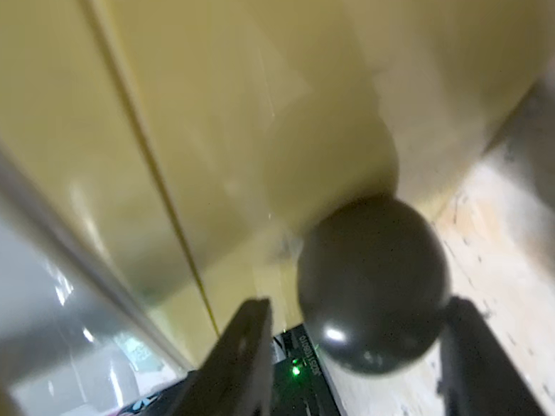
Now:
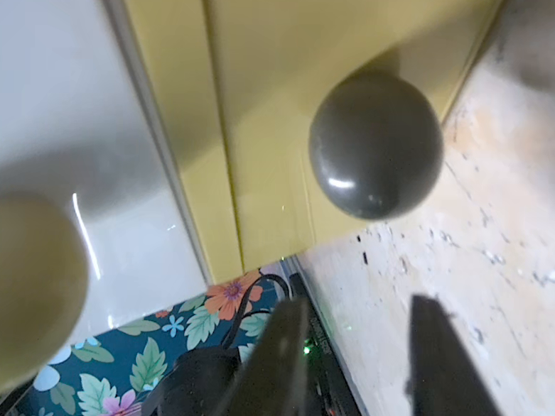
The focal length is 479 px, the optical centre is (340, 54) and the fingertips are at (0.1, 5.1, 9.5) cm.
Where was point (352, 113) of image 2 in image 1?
[344, 262]
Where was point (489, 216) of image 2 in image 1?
[493, 310]
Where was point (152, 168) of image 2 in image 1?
[113, 318]
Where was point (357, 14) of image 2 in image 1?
[348, 151]
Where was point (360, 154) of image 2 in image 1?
[353, 307]
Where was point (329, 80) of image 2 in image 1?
[317, 210]
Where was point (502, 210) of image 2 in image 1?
[508, 310]
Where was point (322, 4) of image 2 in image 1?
[312, 155]
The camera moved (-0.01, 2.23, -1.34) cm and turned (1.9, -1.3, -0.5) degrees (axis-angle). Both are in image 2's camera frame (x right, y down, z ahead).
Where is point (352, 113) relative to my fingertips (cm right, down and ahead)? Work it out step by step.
Same point in image 1: (344, 262)
Lens distortion: small
With the camera's turn undone = (344, 262) rotated by (-1.9, 1.3, 0.5) degrees = (353, 281)
Parallax in y = 281 - 113 = 168 px
Pixels from centre = 281 - 54 = 227 px
Depth = (focal length × move down - pixels from centre × move ahead) / parallax = (479 × 2.23 - 227 × (-1.34)) / 168 = (1068.17 - (-304.18)) / 168 = 1372.35 / 168 = 8.2 cm
Right of the camera = (x - centre x) × depth / focal length = (352 - 340) × 8.2 / 479 = 0.2 cm
Down from the camera = (y - centre y) × depth / focal length = (113 - 54) × 8.2 / 479 = 1.0 cm
From the fingertips = (right, down, depth) - fingertips = (0.2, 1.0, 8.2) - (0.1, 5.1, 9.5) = (0.1, -4.1, -1.3) cm
Would closing now pinch that exact spot? no
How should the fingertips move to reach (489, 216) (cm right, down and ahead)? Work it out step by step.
Same point in image 1: (493, 310)
Lens distortion: small
With the camera's turn undone = (493, 310) rotated by (-1.9, 1.3, 0.5) degrees = (506, 334)
Parallax in y = 334 - 216 = 118 px
Pixels from centre = 334 - 54 = 280 px
Depth = (focal length × move down - pixels from centre × move ahead) / parallax = (479 × 2.23 - 280 × (-1.34)) / 118 = (1068.17 - (-375.2)) / 118 = 1443.37 / 118 = 12.2 cm
Right of the camera ≈ 3.8 cm
Down from the camera ≈ 3.9 cm
From the fingertips = (right, down, depth) - fingertips = (3.8, 3.9, 12.2) - (0.1, 5.1, 9.5) = (3.7, -1.2, 2.7) cm
Would closing now pinch that exact spot? no
